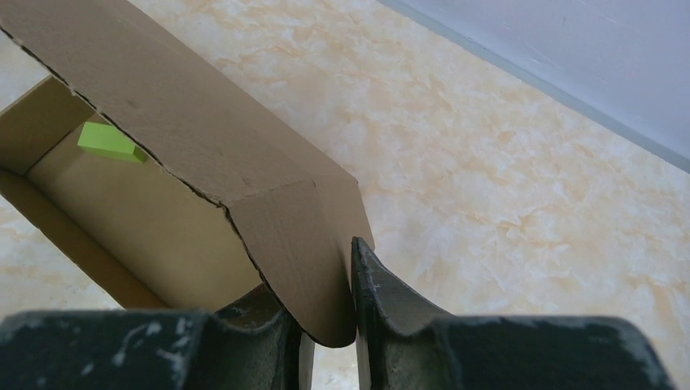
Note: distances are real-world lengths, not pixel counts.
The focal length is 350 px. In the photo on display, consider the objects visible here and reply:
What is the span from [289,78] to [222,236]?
0.606 feet

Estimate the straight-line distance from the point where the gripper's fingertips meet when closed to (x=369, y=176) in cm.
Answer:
22.3

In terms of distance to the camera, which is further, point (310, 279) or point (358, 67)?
point (358, 67)

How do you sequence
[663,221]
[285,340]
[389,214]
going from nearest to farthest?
[285,340]
[389,214]
[663,221]

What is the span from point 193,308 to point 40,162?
0.207 metres

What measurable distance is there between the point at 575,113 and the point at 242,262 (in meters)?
0.414

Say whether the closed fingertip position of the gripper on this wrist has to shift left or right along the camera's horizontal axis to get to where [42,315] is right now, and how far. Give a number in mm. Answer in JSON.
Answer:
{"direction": "left", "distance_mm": 25}

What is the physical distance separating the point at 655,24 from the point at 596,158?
0.456 ft

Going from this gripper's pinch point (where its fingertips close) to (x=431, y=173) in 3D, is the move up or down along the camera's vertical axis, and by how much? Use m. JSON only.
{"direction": "up", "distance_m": 0.046}

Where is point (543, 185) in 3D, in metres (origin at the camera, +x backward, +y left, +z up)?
(-0.386, -0.220, 0.013)

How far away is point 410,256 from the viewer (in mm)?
350

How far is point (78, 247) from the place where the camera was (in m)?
0.300

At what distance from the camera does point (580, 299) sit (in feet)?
1.172

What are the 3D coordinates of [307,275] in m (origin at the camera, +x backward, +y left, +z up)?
(-0.097, 0.010, -0.021)

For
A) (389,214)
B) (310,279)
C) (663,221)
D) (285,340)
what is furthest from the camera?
(663,221)

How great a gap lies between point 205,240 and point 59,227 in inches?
4.81

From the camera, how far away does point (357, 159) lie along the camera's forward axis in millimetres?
370

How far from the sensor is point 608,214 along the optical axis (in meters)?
0.385

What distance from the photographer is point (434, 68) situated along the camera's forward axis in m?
0.410

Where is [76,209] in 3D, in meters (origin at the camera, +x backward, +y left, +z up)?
(-0.327, 0.254, -0.011)

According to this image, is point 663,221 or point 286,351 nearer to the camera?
point 286,351

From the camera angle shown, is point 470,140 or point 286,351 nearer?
point 286,351

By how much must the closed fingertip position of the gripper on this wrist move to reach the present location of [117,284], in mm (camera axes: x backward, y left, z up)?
(-145, 188, -53)

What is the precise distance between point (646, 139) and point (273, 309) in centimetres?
52.1

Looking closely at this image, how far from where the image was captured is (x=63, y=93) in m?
0.311

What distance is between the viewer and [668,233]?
388mm

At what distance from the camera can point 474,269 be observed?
35.4cm
